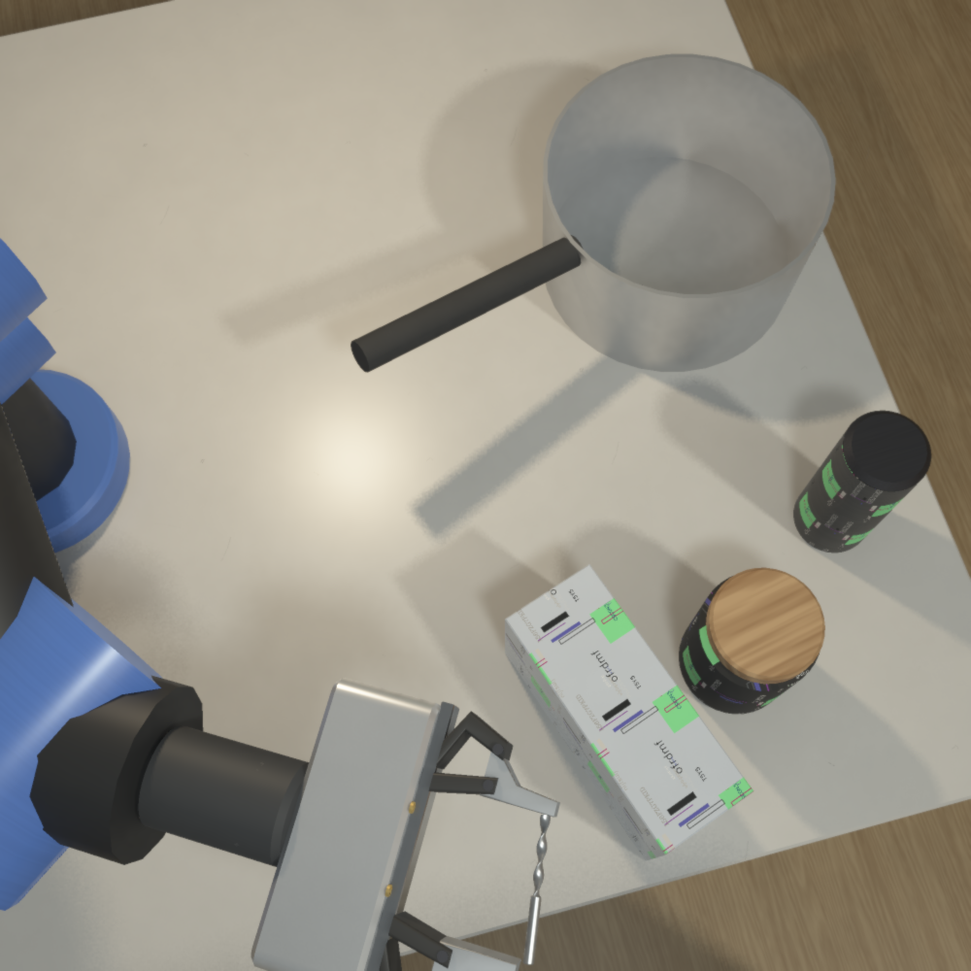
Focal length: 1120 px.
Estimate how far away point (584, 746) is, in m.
0.682
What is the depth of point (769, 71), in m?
1.712
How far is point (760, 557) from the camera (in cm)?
79.4
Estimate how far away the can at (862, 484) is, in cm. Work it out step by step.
Physical size: about 5.2 cm
Endpoints: (830, 453), (890, 511)
Size in the image = sqrt((890 - 830)^2 + (511 - 453)^2) = 83 px
Distance from the camera = focal length * physical size / size in the image = 1120 * 5.2 / 83 = 70.2 cm
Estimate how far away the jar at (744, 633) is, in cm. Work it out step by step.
Physical size: about 7.2 cm
Endpoints: (708, 597), (794, 684)
Size in the image = sqrt((794 - 708)^2 + (684 - 597)^2) = 122 px
Distance from the camera = focal length * physical size / size in the image = 1120 * 7.2 / 122 = 66.1 cm
